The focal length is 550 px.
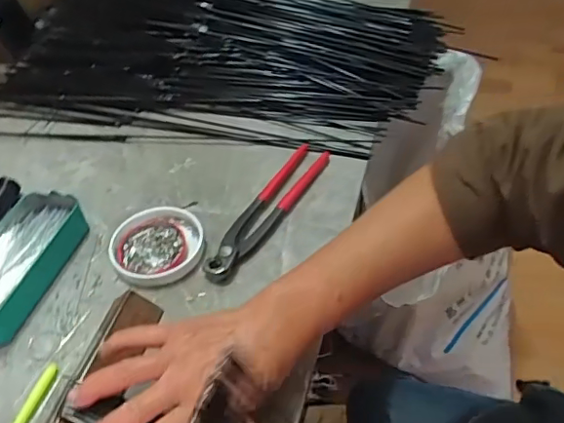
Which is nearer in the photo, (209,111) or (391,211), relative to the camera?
(391,211)

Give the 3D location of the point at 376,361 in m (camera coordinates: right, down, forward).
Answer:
(0.211, 0.336, 1.235)

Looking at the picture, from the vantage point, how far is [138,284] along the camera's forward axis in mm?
512

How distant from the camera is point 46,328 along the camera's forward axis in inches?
19.33

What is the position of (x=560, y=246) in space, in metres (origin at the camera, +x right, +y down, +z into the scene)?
(0.178, 0.022, 0.351)

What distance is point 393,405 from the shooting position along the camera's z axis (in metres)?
0.682

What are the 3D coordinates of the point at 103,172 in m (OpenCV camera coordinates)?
(-0.206, -0.046, 0.638)

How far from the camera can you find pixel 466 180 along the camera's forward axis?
0.397 m

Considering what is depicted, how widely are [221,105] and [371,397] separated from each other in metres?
0.429

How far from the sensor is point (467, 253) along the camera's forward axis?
16.67 inches

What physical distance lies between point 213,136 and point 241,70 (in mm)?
107

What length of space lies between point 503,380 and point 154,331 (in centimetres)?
105.9

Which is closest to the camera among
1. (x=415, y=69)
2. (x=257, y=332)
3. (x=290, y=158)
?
(x=257, y=332)

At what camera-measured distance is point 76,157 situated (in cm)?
66.6

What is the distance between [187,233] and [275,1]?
1.293ft

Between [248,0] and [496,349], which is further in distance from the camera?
[496,349]

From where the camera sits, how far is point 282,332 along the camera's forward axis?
0.394 m

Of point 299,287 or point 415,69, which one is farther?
point 415,69

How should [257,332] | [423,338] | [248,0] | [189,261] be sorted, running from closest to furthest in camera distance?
[257,332], [189,261], [248,0], [423,338]

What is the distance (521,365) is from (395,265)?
1.078 metres

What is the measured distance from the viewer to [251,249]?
1.758 ft

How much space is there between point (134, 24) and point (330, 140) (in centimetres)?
33.5

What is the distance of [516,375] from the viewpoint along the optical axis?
51.64 inches
